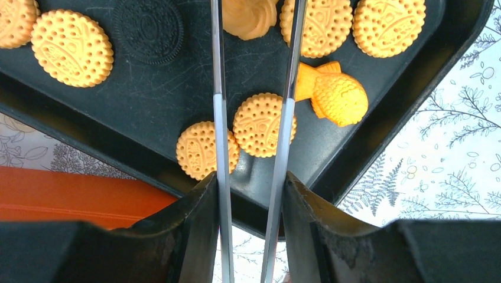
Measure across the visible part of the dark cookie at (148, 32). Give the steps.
Physical size: about 4.4 cm
Edges: (115, 32), (183, 32)
Size in pixels = 183 - 115 = 68 px
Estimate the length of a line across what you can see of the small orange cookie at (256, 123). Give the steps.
Physical size: about 4.7 cm
Edges: (252, 155), (260, 93)
Size in pixels = sqrt((260 - 252)^2 + (155 - 93)^2) = 63 px
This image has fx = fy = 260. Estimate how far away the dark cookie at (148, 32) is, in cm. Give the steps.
Distance = focal length * physical size / size in pixels = 260 * 4.4 / 68 = 16.8 cm
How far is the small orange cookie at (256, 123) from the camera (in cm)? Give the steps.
Distance = focal length * physical size / size in pixels = 260 * 4.7 / 63 = 19.4 cm
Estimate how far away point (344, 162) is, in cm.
20.8
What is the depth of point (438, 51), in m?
0.178
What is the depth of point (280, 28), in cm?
17.7
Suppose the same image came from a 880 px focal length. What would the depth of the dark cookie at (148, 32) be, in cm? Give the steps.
Distance = focal length * physical size / size in pixels = 880 * 4.4 / 68 = 56.9 cm
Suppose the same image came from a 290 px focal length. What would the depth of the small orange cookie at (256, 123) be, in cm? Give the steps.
Distance = focal length * physical size / size in pixels = 290 * 4.7 / 63 = 21.6 cm
